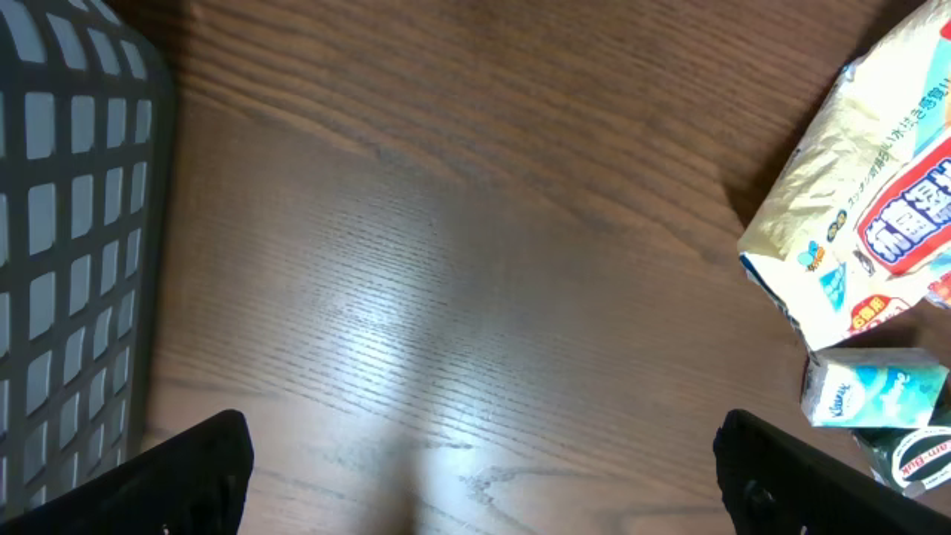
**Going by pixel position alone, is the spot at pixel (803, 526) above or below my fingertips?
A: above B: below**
B

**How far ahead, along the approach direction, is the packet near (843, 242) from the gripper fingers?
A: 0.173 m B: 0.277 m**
A

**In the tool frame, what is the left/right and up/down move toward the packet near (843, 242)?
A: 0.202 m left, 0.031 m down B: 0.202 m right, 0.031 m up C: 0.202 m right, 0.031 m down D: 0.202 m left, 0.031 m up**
C

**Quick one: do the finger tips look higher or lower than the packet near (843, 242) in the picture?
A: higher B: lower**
B

